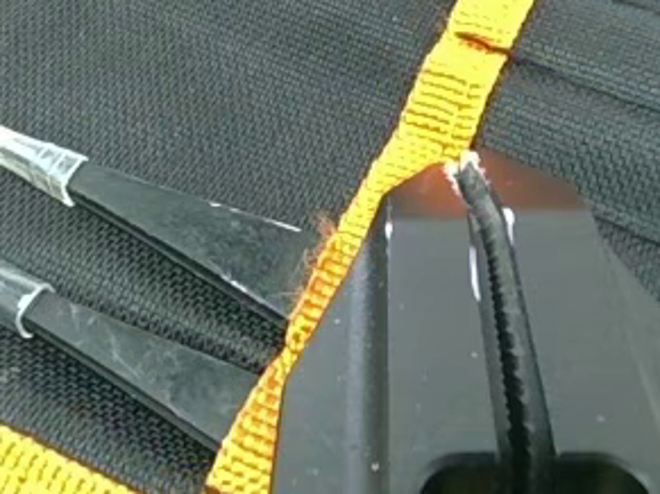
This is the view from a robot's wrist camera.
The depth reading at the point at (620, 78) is 11.4 cm.
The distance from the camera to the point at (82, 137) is 11.7 cm.
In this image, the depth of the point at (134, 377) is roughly 10.1 cm.
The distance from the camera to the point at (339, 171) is 11.3 cm.
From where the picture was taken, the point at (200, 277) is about 10.7 cm away.
